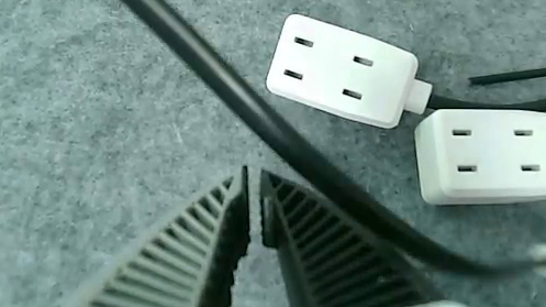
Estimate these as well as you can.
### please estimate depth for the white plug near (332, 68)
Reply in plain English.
About 17.2 centimetres.

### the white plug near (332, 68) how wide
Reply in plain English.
My estimate is 2.9 centimetres.

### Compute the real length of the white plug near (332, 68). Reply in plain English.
About 5.6 centimetres, I think.

